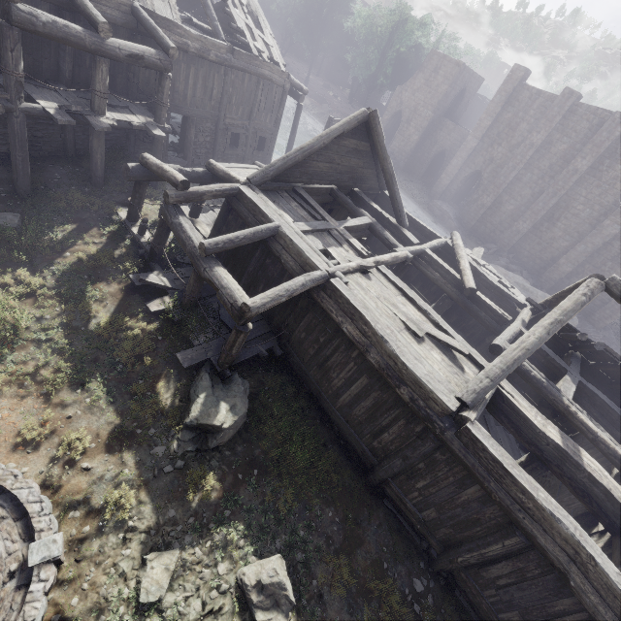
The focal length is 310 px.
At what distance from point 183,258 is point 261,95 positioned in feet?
42.3

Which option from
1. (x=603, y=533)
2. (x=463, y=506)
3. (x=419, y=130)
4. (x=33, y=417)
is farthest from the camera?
(x=419, y=130)

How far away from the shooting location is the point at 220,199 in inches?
722

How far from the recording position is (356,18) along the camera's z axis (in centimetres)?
3522

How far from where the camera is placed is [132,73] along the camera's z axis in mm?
12547

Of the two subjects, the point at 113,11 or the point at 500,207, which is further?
the point at 500,207

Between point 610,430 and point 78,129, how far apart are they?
22.2m

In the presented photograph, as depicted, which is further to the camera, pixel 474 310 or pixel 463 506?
pixel 474 310

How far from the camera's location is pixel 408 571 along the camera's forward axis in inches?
301

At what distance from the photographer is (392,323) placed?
8.38 m

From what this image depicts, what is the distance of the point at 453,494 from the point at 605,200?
2997 centimetres

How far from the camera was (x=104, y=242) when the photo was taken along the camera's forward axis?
34.2ft

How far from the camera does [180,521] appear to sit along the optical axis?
6512 millimetres

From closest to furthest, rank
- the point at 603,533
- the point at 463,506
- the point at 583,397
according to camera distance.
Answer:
the point at 463,506, the point at 603,533, the point at 583,397

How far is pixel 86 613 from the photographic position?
518 cm

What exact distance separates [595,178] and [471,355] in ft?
90.0

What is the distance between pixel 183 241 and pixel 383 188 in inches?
446

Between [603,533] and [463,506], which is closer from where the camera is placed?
[463,506]

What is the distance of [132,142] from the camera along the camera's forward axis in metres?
14.2

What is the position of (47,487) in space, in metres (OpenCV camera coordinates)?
(-5.10, 3.43, 6.01)

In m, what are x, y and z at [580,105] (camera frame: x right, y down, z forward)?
(21.66, -16.45, 24.89)

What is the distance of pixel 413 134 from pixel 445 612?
39599mm

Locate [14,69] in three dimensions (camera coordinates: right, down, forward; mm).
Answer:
(-8160, -6637, 8547)
